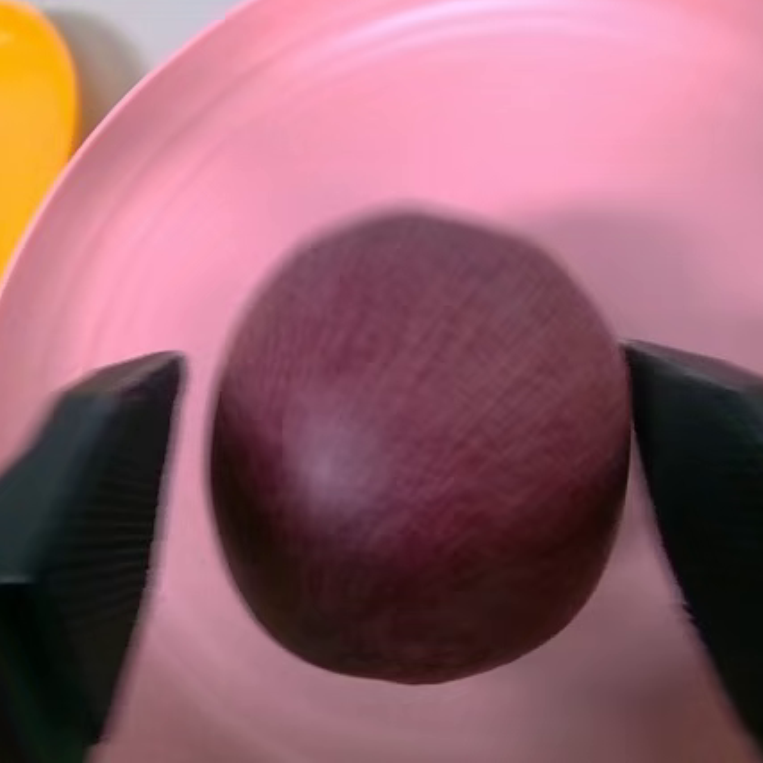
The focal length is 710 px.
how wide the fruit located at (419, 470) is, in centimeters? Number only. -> 4.9
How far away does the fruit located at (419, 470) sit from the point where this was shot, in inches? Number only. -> 2.9
